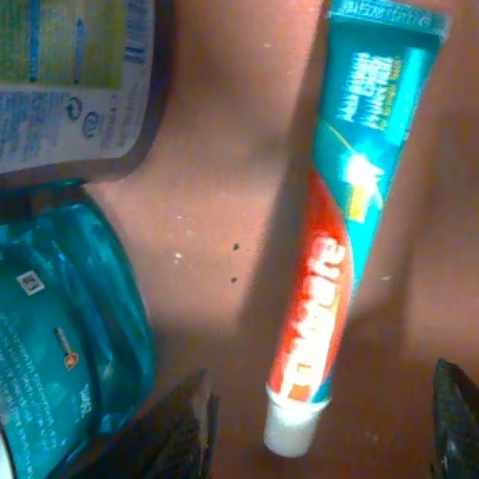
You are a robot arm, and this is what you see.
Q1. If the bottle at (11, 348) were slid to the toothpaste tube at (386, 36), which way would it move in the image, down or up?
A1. up

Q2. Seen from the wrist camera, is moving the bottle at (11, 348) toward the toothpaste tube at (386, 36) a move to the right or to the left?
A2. right

